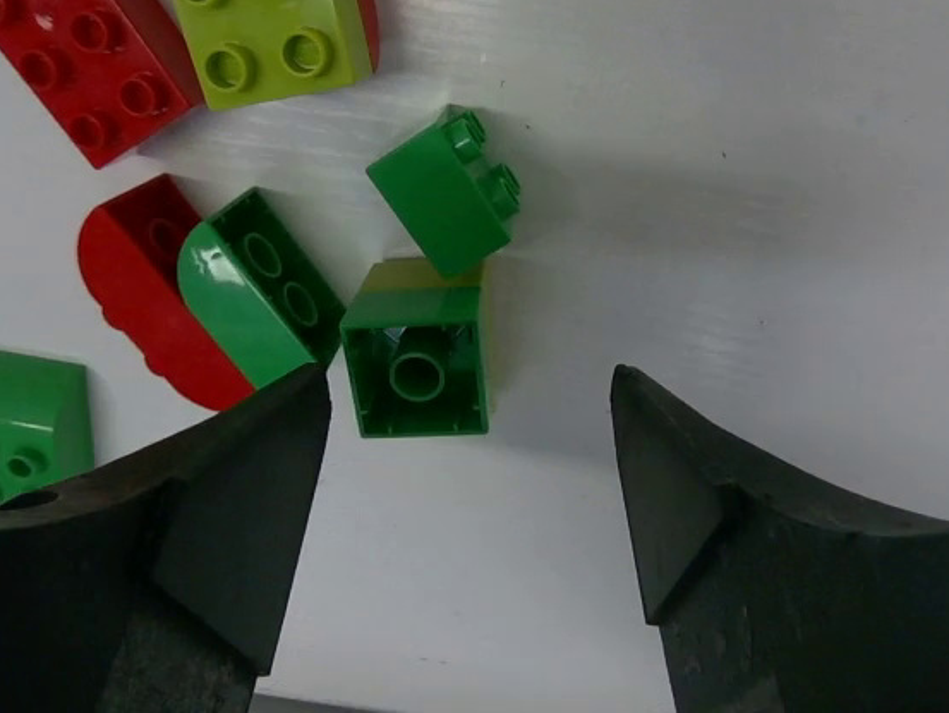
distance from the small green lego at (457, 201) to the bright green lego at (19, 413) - 15.1 cm
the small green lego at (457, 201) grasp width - 2.5 cm
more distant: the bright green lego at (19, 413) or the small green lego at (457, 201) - The bright green lego
